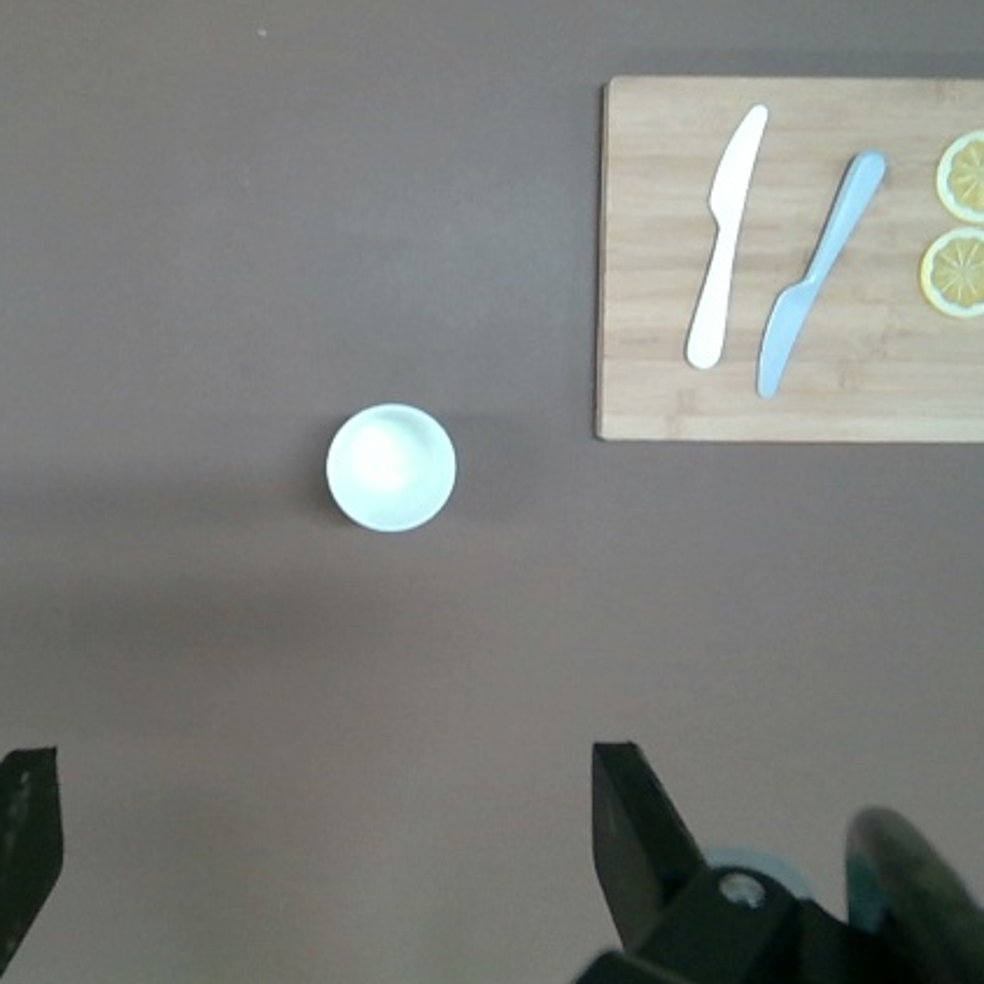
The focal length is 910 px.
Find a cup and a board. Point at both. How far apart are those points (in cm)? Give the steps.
Cup: at (390, 469), depth ≈ 60.0 cm
Board: at (852, 257), depth ≈ 59.9 cm
Gap across the image ≈ 33.9 cm
Depth gap = 60.0 − 59.9 = 0.1 cm
Total distance = √(gap across the image² + depth gap²) = √(33.9² + 0.1²) = 33.9 cm
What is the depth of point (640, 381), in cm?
60.5
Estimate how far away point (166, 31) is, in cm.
59.7
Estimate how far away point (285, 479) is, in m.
0.62
